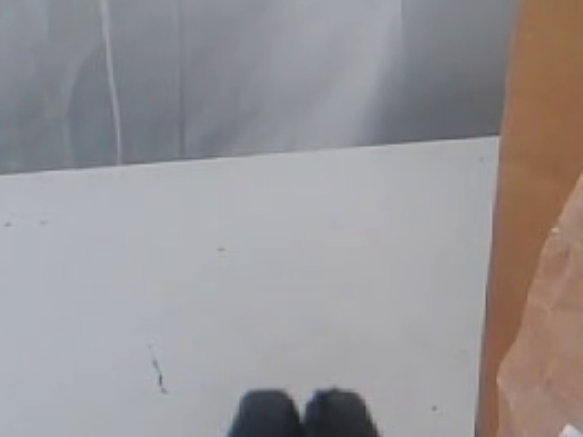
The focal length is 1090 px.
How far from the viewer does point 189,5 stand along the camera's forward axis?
793 millimetres

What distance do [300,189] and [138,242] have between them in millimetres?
127

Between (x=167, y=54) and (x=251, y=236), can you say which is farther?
(x=167, y=54)

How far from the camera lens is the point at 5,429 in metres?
0.472

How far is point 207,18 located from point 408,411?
407mm

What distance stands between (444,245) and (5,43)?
13.93 inches

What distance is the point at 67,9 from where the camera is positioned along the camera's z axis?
0.775 m

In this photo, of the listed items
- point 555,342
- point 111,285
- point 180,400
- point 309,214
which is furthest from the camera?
point 309,214

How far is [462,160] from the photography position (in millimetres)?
771

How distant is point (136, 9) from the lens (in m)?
0.786

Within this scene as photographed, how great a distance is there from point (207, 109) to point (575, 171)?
503 millimetres

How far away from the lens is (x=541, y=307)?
30.5 cm

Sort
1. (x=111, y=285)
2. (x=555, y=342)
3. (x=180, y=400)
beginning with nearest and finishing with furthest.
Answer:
(x=555, y=342) < (x=180, y=400) < (x=111, y=285)

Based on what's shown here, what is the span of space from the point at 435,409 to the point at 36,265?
0.247 metres

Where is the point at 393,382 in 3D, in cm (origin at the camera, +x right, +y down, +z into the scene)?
(4.7, 7.6, 50.9)

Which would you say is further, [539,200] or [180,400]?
[180,400]

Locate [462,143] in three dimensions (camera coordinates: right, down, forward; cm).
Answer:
(12.6, -5.6, 80.3)

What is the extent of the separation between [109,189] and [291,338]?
0.725 feet

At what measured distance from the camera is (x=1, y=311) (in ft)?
1.849

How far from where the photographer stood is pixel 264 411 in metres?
0.111

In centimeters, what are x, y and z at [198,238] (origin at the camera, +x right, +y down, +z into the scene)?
(-5.5, 1.2, 64.7)

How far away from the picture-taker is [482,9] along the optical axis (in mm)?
822

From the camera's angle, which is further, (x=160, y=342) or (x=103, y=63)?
(x=103, y=63)
